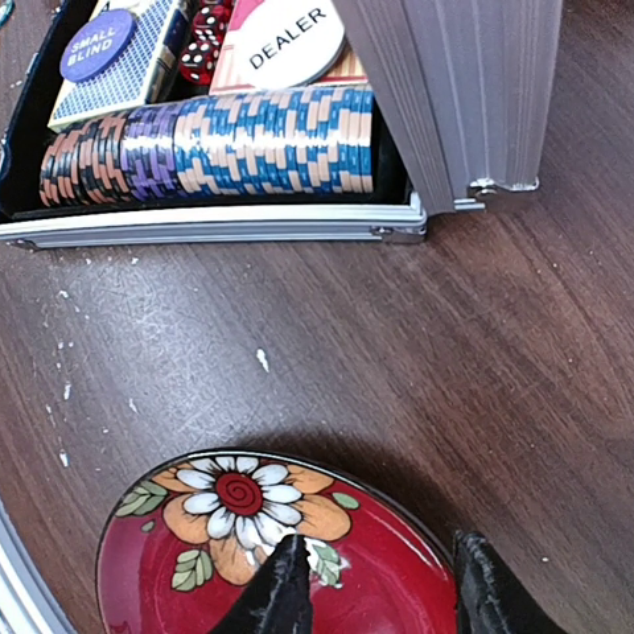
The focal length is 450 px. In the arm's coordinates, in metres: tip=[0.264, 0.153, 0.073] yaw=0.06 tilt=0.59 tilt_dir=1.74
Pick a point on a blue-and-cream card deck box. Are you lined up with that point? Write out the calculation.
Blue-and-cream card deck box: pixel (132, 82)
Going straight down, the gripper lands at: (393, 504)
Gap right in the picture ~ -0.111 m
Gap up in the picture ~ 0.171 m
Picture right, in the arm's axes = (cos(yaw), sin(yaw)) = (cos(0.06), sin(0.06)) = (0.998, 0.060)
Picture up, in the arm's axes = (-sin(yaw), cos(yaw)) = (-0.060, 0.998)
Move = gap right * picture right + gap up * picture up = -0.111 * (0.998, 0.060) + 0.171 * (-0.060, 0.998) = (-0.121, 0.164) m
New position = tip + move = (0.264, 0.153) + (-0.121, 0.164) = (0.143, 0.317) m
Length of the move = sqrt((-0.121)**2 + 0.164**2) = 0.204 m
Lined up (within 0.02 m)? 0.204 >= 0.02, so no
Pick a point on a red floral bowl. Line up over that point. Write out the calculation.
Red floral bowl: pixel (193, 528)
Going straight down, the gripper lands at: (393, 504)
Gap right in the picture ~ -0.079 m
Gap up in the picture ~ -0.017 m
Picture right, in the arm's axes = (cos(yaw), sin(yaw)) = (cos(0.06), sin(0.06)) = (0.998, 0.060)
Picture up, in the arm's axes = (-sin(yaw), cos(yaw)) = (-0.060, 0.998)
Move = gap right * picture right + gap up * picture up = -0.079 * (0.998, 0.060) + (-0.017) * (-0.060, 0.998) = (-0.078, -0.022) m
New position = tip + move = (0.264, 0.153) + (-0.078, -0.022) = (0.186, 0.131) m
Length of the move = sqrt((-0.078)**2 + (-0.022)**2) = 0.081 m
Lined up before moving (within 0.02 m)? 0.081 >= 0.02, so no
